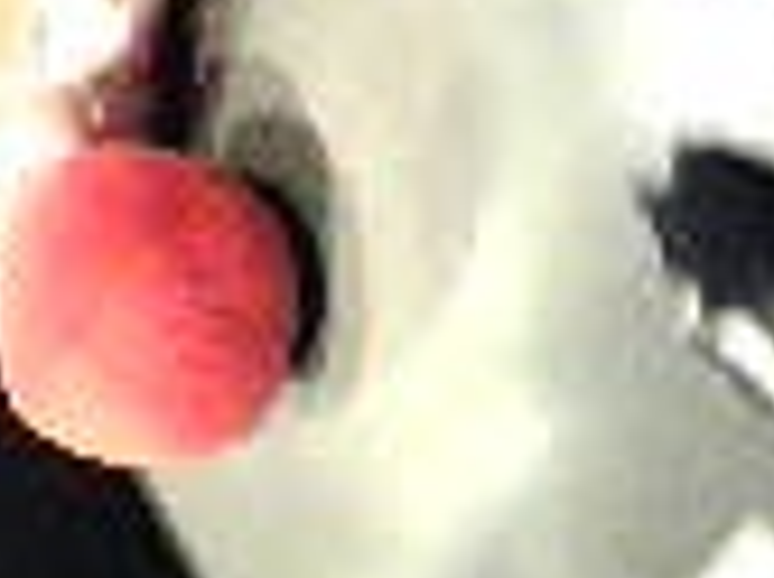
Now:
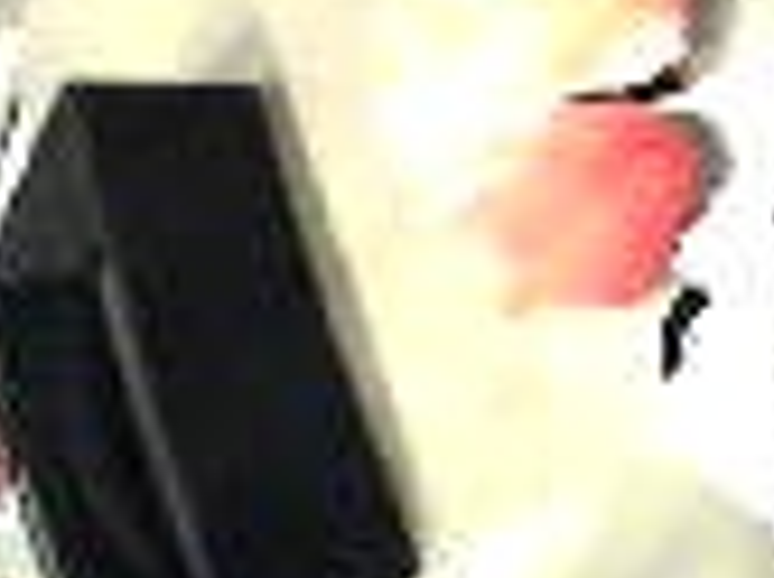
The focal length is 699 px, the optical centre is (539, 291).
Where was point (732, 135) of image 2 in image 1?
[326, 142]
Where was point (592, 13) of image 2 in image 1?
[12, 6]
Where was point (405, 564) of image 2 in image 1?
out of view
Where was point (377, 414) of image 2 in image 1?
[151, 497]
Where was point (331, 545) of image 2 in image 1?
out of view
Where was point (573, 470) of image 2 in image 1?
out of view
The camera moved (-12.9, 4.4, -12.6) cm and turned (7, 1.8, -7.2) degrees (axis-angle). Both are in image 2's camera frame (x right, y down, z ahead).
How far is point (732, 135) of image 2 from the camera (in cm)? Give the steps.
Same point in image 1: (326, 142)
Lens distortion: small
With the camera's turn undone = (326, 142) rotated by (-7, -1.8, 7.2) degrees = (321, 202)
Shift in x = 321 - 732 = -411 px
Pixels from centre = 321 - 539 = -218 px
Depth = (focal length · move right - pixels from centre · move ahead) / shift = (699 · (-12.9) - (-218) · (-12.6)) / (-411) = (-9017.1 - 2746.8) / (-411) = -11763.9 / (-411) = 28.6 cm
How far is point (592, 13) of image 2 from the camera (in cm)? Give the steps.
Same point in image 1: (12, 6)
Lens distortion: too large to triangulate
Estimated depth ≈ 25.1 cm
